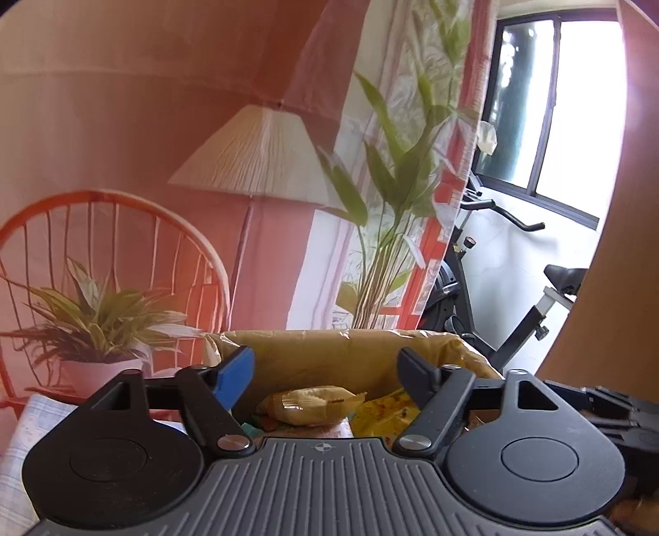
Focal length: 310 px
Relative to the camera, the spot at x=384, y=192 sits at a depth of 52.1 centimetres.
In the real scene, the spot at x=384, y=192 and the spot at x=503, y=239 are separated by 110.0 centimetres, point to point.
The segment joining the spot at x=221, y=182 and the spot at x=113, y=168 has a length of 14.1 centimetres.
The estimated depth of the spot at x=221, y=182 from the camera is 36.3 centimetres.
Taking depth into account, the spot at x=274, y=227 and the spot at x=165, y=265 are 16.3 centimetres apart.
Seen from the camera, the spot at x=274, y=227 lies at a depth of 43.7 centimetres.
Measured from the camera, the farther of the spot at x=503, y=239 and the spot at x=113, y=168 is the spot at x=503, y=239.
Between the spot at x=165, y=265 and the spot at x=166, y=402, the one that lies farther from the camera is the spot at x=165, y=265.
